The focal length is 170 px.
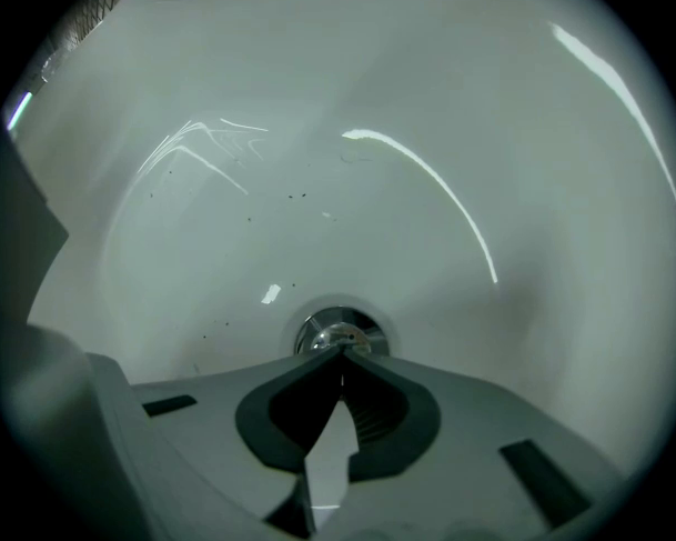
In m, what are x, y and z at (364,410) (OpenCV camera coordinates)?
(0.015, 0.082, 0.081)

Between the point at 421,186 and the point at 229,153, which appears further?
the point at 229,153

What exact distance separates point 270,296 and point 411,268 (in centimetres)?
11.1

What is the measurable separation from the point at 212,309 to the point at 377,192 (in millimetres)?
177

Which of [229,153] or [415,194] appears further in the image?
[229,153]

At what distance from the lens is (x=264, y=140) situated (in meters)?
0.159

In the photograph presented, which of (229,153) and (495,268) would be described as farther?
(229,153)

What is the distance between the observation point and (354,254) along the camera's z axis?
0.417 feet

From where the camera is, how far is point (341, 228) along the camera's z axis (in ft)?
0.434

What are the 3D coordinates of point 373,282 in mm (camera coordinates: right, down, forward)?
(26, 9, 121)

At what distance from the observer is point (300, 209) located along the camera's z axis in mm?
141

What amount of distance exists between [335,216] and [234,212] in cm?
10.4

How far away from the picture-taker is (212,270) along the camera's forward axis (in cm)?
13.6

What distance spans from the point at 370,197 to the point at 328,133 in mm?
87

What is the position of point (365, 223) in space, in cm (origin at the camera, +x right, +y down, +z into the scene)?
(2.2, -3.7, 13.0)

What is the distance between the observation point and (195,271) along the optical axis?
137mm

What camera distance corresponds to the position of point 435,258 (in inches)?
4.67

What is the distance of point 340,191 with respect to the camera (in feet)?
0.450

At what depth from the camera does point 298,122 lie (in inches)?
5.82

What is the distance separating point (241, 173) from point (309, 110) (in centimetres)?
10.5

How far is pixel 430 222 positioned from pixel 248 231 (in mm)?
159
